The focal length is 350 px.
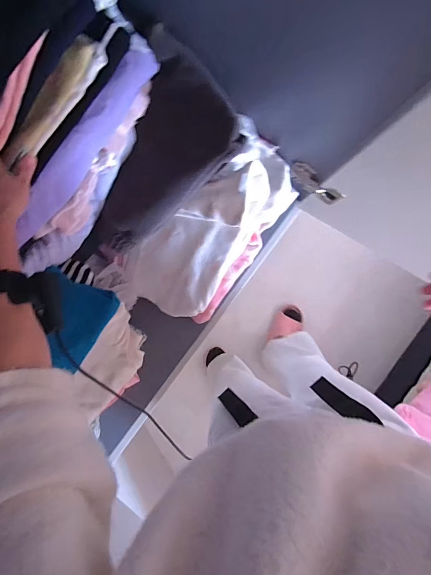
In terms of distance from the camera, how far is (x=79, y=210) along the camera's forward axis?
540 mm

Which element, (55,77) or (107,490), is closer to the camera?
(107,490)

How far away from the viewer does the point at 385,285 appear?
123.1cm

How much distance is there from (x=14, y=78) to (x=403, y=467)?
0.590 metres

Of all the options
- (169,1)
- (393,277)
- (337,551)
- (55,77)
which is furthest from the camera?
(393,277)

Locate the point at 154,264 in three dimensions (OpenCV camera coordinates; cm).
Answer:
(-11.3, -4.1, 63.1)

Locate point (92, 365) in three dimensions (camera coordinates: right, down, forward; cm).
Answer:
(-19.8, 12.4, 53.9)

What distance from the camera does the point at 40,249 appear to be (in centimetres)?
52.1

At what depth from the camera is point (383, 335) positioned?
125.0 cm

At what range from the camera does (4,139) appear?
42.1cm

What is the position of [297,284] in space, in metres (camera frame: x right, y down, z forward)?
(0.330, -0.008, 1.462)

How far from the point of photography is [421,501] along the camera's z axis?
0.795 feet

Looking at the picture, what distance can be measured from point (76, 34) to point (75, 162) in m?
0.154

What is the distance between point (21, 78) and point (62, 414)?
40.3 cm

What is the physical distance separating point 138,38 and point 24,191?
0.265 metres

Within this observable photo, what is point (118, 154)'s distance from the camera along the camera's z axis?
1.796 ft

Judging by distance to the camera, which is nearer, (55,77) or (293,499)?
(293,499)

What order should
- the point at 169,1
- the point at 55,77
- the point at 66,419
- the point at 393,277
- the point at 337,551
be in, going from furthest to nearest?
the point at 393,277 → the point at 169,1 → the point at 55,77 → the point at 66,419 → the point at 337,551

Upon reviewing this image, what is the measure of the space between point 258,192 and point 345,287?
87.6 centimetres

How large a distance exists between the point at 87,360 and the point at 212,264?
0.852ft

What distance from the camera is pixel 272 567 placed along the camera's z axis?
184 millimetres

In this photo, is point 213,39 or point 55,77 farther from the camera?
point 213,39

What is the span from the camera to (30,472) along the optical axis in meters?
0.213
